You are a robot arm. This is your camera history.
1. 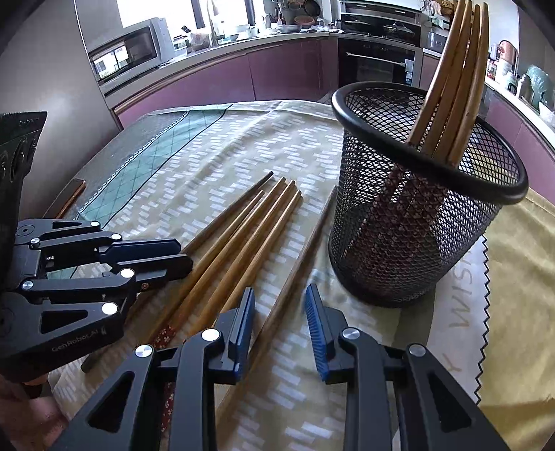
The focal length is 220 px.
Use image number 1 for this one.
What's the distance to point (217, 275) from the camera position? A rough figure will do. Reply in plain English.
The picture puts point (217, 275) at a depth of 146mm.
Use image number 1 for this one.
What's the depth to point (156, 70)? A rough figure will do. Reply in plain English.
Point (156, 70) lies at roughly 567mm from the camera.
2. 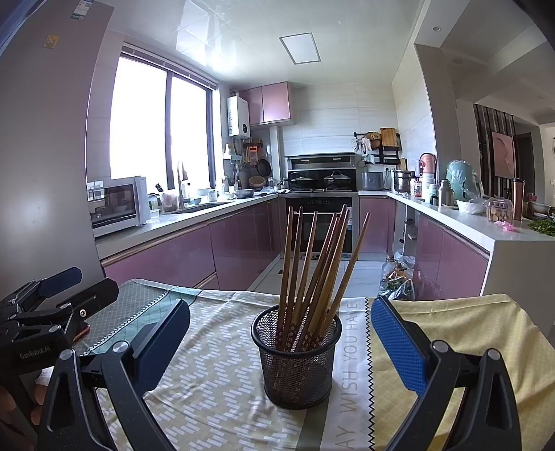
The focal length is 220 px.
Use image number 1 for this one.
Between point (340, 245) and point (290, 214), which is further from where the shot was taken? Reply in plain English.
When point (290, 214) and point (340, 245) are compared by camera distance, the farther is point (290, 214).
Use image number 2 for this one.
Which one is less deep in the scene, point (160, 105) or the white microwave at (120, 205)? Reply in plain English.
Of point (160, 105) and the white microwave at (120, 205), the lower depth value goes to the white microwave at (120, 205).
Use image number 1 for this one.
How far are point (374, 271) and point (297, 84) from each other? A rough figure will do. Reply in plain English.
The vector from point (374, 271) to point (297, 84) has a length of 1853mm.
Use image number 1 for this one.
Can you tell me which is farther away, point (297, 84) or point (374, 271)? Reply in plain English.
As for point (297, 84) and point (374, 271), the farther away is point (297, 84).
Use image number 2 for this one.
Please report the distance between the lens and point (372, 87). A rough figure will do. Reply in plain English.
From the lens, point (372, 87) is about 2427mm away.
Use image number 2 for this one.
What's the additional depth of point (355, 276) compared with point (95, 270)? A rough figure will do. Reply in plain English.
The front-to-back separation from point (95, 270) back to point (355, 276) is 1567mm.
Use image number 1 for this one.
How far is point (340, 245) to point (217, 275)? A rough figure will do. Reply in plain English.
The 3D distance between point (340, 245) and point (217, 275) comes to 84mm.
